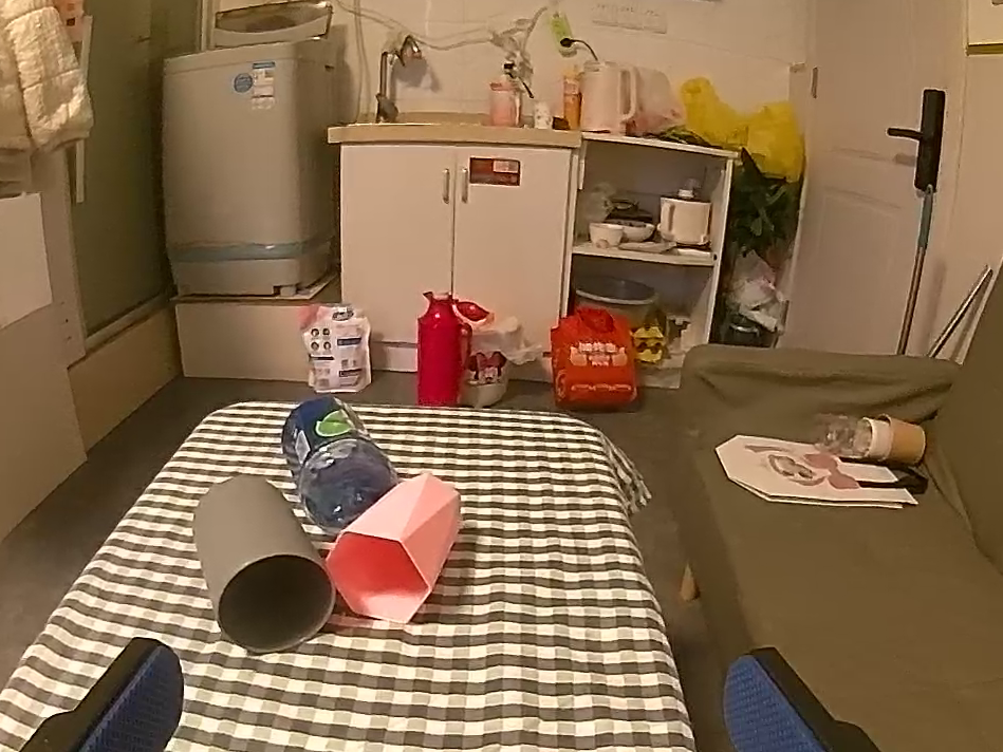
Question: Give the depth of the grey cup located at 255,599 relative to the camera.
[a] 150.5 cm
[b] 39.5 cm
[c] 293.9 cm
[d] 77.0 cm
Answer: [b]

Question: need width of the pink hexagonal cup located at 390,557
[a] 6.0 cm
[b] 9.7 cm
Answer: [a]

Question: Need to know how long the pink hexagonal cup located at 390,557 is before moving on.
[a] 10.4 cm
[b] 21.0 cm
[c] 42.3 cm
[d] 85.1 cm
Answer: [a]

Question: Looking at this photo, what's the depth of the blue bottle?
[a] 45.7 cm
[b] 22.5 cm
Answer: [a]

